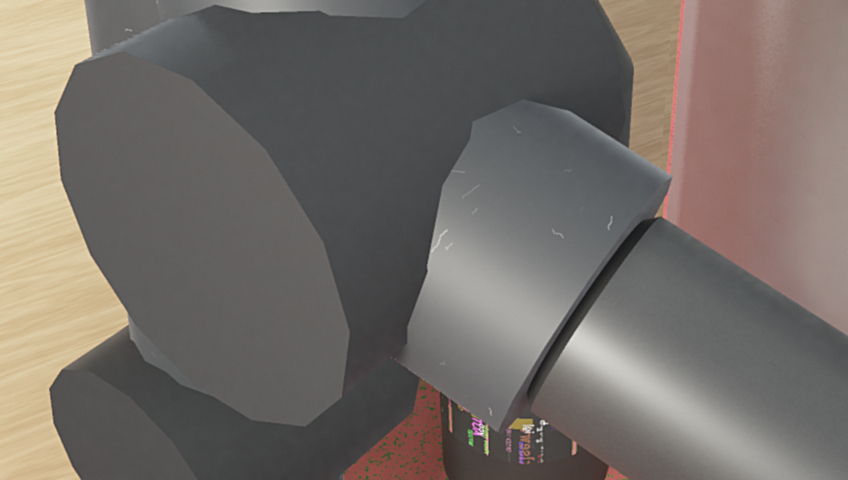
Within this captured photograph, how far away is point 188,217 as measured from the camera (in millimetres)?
283

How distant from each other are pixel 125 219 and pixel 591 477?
40.1 cm

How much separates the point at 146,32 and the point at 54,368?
349mm

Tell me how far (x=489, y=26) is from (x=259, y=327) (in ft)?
0.278

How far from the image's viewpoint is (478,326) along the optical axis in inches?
10.91

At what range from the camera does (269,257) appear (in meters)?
0.269

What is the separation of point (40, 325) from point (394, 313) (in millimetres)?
351

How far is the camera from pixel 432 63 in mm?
280

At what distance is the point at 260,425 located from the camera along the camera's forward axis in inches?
17.57

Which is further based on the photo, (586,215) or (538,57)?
(538,57)

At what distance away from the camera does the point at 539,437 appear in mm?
617

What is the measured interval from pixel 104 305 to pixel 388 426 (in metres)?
0.168

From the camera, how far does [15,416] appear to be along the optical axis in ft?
1.979

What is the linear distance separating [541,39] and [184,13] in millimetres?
81

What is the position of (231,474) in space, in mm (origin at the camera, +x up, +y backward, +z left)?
(-79, -436, 65)

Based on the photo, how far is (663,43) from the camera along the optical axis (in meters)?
0.686

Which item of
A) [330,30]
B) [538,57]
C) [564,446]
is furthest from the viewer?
[564,446]

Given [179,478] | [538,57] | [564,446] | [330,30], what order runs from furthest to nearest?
[564,446], [179,478], [538,57], [330,30]

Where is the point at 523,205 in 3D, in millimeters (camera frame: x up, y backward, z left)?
(7, -275, -21)

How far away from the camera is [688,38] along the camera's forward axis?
4.292 ft

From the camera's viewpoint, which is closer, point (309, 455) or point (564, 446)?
point (309, 455)

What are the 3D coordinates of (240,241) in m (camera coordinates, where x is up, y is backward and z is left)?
(0.000, -0.273, 0.039)
